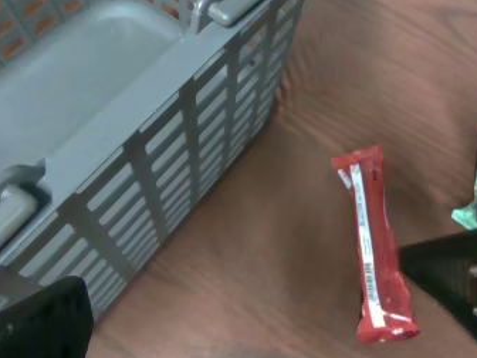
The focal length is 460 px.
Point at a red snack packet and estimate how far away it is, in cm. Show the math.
Location: (385, 324)
Edges: (351, 154), (389, 340)
Apparent size = √((389 − 351)² + (340 − 154)²) = 190 px
Actual size ≈ 17.0 cm
Distance from the camera = focal length × actual size / apparent size = 460 × 17.0 / 190 = 41.2 cm
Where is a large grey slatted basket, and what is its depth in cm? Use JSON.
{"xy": [70, 13], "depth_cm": 48.0}
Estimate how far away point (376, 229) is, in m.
0.409
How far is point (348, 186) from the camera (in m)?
0.450
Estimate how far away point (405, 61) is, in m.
0.542
